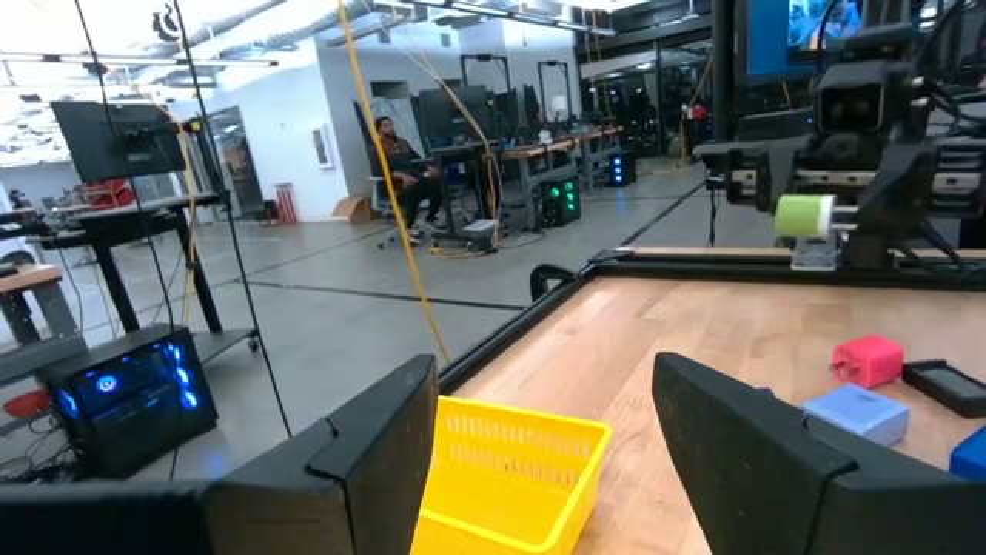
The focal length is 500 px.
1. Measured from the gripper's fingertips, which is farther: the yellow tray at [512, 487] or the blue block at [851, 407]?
blue block
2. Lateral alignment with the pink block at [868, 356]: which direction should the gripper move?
right
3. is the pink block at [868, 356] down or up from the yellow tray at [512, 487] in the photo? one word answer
up
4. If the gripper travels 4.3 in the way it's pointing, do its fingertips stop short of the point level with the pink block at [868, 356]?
Yes.
